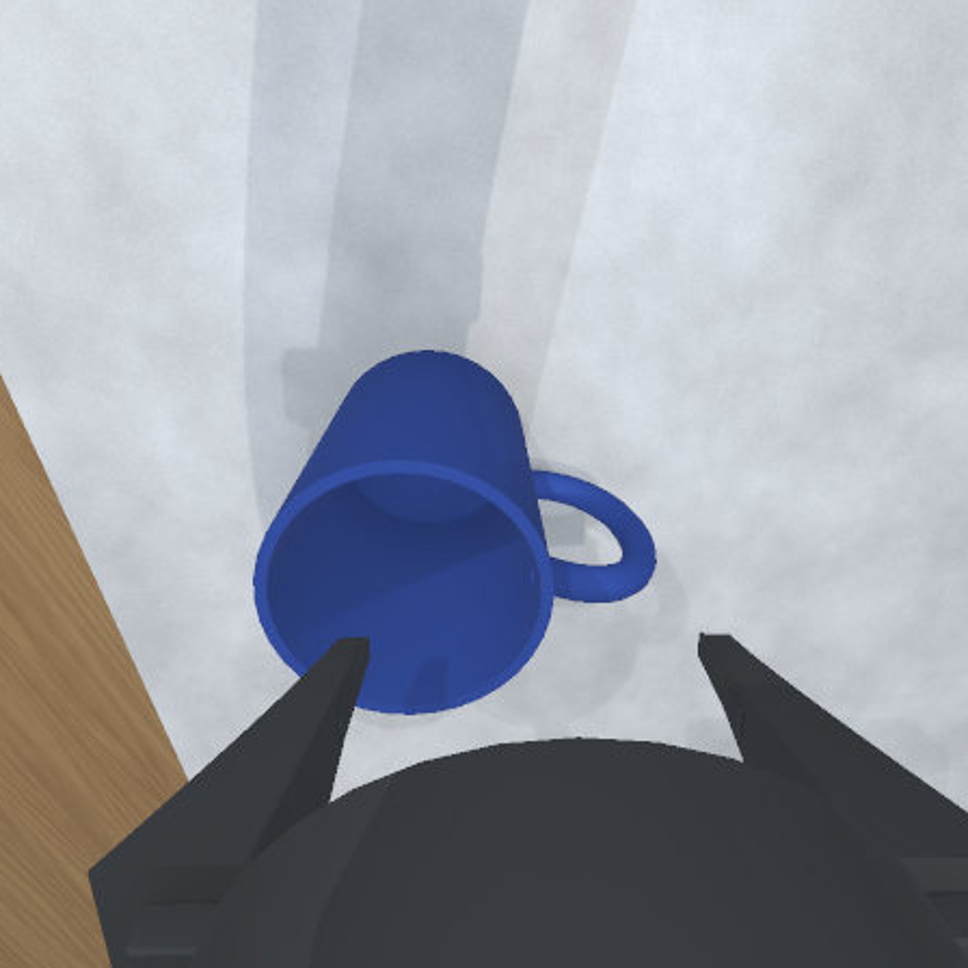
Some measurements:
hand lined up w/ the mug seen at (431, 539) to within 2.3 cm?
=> nope
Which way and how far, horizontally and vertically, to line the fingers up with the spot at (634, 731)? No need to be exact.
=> Centering the claw on the spot at (634, 731) means moving it 5 cm to the right and 13 cm down.
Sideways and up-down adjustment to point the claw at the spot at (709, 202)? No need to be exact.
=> Relative to where the gripper currently aims, the spot at (709, 202) lies 6 cm to the right and 9 cm up.
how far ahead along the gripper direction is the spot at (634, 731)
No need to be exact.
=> The axial distance from the jaws to the spot at (634, 731) is 13 cm.
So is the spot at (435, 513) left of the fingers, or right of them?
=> Relative to the gripper, the spot at (435, 513) is on the left.
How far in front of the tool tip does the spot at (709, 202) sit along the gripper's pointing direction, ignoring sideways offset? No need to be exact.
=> Only counting the approach direction, the spot at (709, 202) is forward of the fingertip plane by 12 cm.
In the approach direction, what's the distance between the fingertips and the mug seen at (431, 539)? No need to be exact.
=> The approach-axis offset between the TCP and the mug seen at (431, 539) is 11 cm.
